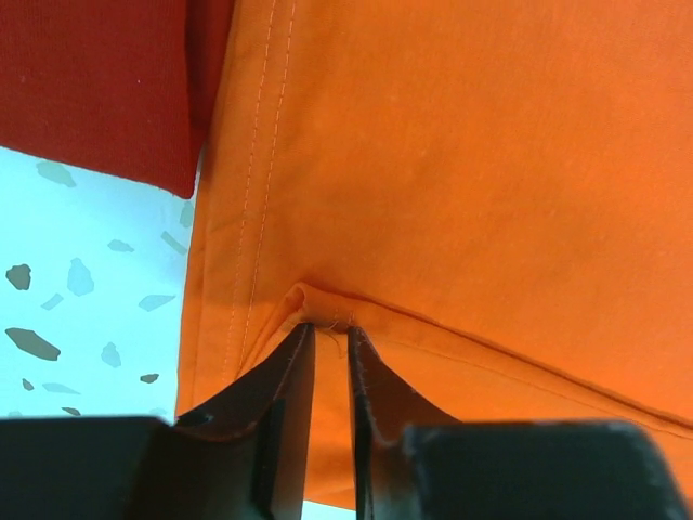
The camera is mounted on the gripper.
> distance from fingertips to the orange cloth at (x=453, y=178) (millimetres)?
approx. 67 millimetres
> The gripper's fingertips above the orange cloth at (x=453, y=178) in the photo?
no
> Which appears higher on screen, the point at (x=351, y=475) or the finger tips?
the finger tips
